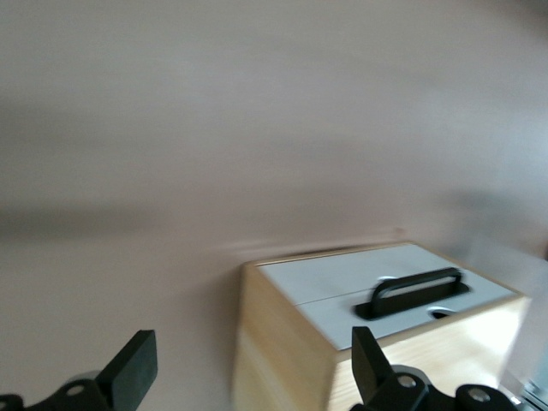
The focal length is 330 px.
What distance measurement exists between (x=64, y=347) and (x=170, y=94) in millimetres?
312

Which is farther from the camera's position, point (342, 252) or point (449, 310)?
point (342, 252)

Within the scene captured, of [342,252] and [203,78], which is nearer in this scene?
[203,78]

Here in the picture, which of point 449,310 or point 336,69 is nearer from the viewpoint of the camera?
point 449,310

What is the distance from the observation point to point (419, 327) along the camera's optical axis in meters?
0.355

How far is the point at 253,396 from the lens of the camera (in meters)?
0.460

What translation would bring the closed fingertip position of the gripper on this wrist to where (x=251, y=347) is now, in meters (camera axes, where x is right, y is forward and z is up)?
(-0.025, 0.295, -0.129)

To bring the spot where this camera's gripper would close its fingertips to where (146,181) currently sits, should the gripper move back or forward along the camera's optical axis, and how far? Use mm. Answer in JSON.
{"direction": "forward", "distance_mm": 201}

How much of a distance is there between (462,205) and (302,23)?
0.495 meters

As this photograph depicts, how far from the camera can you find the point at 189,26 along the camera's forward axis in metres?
0.336

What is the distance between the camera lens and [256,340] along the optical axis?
1.458ft

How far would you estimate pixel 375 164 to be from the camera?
0.518 meters

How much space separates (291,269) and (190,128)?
22.5cm

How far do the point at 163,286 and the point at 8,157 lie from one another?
211 millimetres

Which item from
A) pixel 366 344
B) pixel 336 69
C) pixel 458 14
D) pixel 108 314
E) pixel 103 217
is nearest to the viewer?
pixel 366 344

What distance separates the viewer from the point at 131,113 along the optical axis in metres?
0.337

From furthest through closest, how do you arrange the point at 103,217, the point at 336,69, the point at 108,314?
the point at 336,69
the point at 108,314
the point at 103,217

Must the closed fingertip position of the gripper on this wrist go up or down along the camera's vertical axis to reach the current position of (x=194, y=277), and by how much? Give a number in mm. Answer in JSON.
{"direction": "down", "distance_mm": 27}

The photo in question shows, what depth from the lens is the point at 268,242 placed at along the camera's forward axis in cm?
47.0

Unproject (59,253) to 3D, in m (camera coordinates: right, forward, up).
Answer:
(-0.228, 0.345, -0.046)

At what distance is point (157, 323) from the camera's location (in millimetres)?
427

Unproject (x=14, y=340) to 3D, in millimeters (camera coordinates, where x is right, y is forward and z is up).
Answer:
(-280, 352, -140)

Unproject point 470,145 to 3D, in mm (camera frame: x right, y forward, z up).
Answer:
(364, 619, 119)

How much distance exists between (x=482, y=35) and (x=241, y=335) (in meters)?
0.612

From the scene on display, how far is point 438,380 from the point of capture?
1.295ft

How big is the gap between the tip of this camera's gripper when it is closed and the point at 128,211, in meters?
0.261

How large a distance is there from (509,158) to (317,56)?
53.2cm
